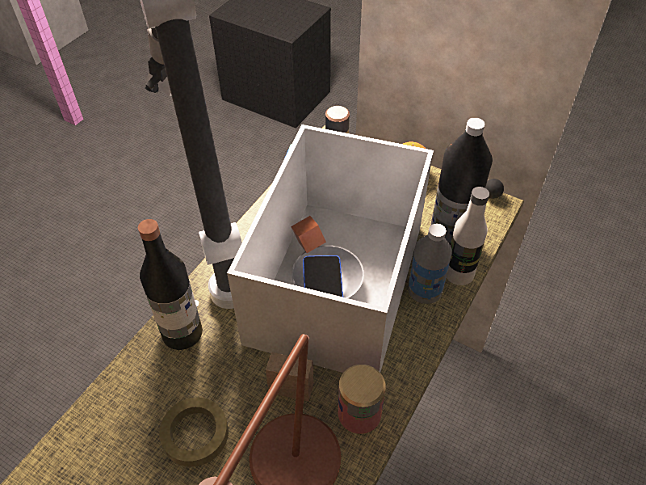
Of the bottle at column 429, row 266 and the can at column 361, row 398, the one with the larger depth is the bottle.
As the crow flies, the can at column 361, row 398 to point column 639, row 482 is 141 cm.
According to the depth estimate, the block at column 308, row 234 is 124 cm from the camera.
